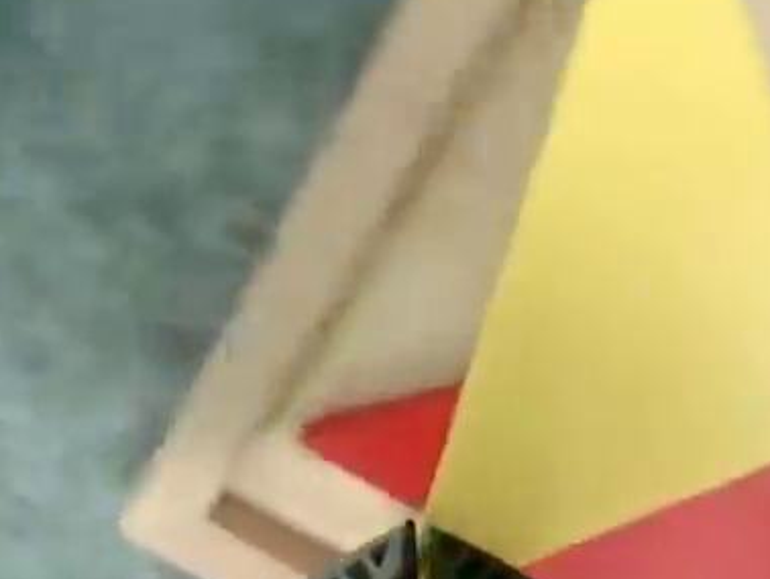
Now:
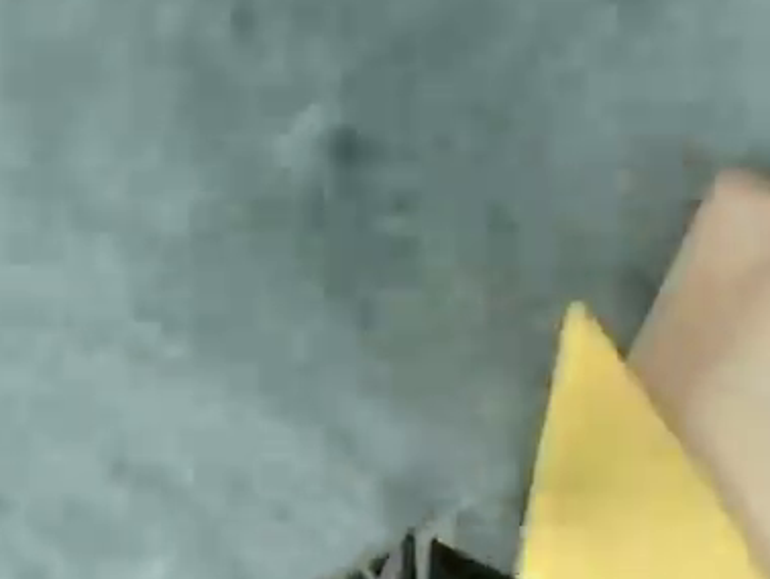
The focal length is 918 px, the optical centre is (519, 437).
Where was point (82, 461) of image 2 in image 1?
out of view
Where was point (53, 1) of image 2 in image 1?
out of view
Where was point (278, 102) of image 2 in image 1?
out of view
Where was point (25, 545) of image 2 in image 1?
out of view
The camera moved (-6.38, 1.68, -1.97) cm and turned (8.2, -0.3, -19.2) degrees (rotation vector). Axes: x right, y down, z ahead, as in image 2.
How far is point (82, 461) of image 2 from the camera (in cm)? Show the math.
In image 1: out of view, so can't triangulate
Depth by eye ≈ 17.6 cm
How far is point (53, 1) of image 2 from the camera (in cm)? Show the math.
In image 1: out of view, so can't triangulate
Depth by eye ≈ 15.2 cm
